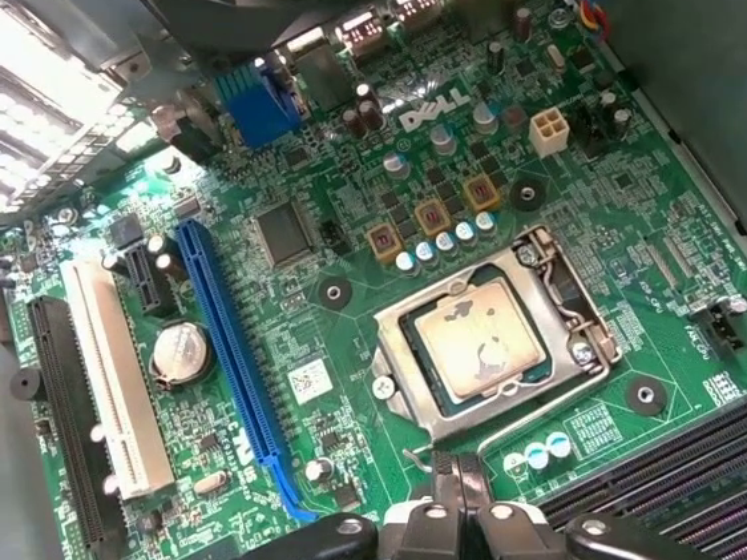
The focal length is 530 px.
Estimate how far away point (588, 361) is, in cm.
16.4
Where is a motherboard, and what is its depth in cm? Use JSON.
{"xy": [332, 306], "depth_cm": 18.3}
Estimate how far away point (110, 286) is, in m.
0.193
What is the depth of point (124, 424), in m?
0.168
